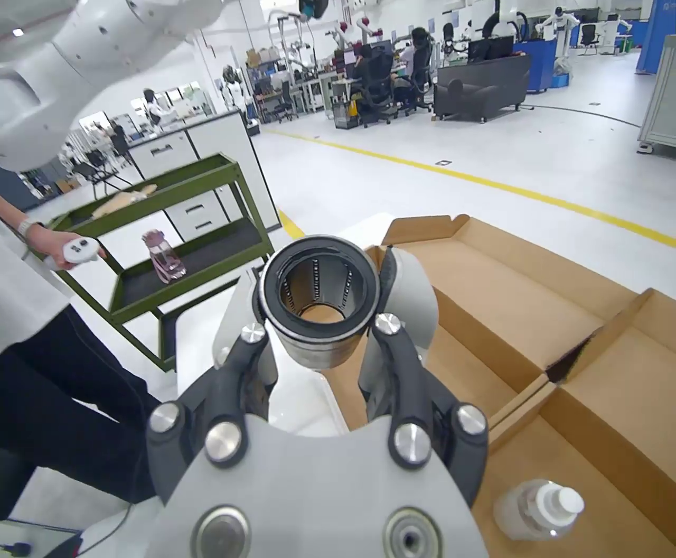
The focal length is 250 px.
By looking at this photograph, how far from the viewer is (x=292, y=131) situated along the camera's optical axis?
4882mm

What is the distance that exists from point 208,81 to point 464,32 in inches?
182.83

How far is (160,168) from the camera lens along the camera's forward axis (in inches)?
58.66

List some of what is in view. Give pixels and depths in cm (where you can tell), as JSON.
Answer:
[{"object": "linear bearing", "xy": [319, 295]}, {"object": "white bottle", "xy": [537, 509], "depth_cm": 15.0}]

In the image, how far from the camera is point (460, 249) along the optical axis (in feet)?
1.63

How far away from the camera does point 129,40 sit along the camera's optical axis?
0.976 feet

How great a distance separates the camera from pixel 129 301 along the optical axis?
3.190 feet

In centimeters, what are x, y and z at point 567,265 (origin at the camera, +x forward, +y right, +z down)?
(39.0, 40.4, -1.0)

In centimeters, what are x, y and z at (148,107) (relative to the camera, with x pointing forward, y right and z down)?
(440.5, -324.2, -300.7)

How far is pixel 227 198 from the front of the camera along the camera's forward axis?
187.7 cm

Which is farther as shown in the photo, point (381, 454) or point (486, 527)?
point (486, 527)

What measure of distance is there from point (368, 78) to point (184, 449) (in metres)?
4.26

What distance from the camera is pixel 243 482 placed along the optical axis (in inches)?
2.01

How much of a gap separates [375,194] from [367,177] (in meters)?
0.38

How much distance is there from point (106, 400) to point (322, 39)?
7000mm

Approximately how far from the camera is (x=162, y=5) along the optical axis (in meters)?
0.28

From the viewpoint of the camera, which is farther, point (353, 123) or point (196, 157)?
point (353, 123)

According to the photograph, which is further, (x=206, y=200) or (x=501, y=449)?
(x=206, y=200)
